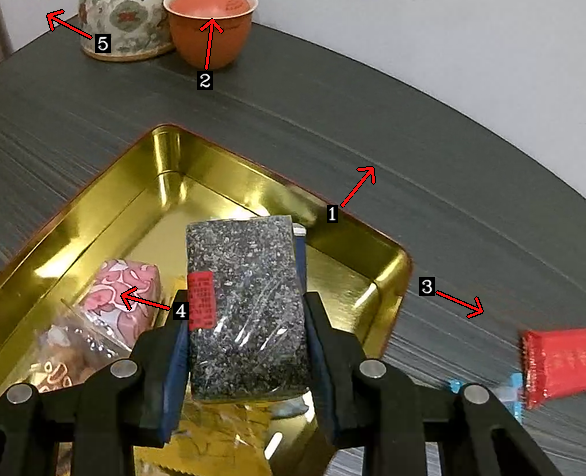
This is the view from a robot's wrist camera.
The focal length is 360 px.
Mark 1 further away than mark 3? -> yes
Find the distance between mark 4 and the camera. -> 0.158 m
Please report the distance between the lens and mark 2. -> 0.256 m
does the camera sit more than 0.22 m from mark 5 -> yes
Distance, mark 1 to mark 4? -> 0.216 m
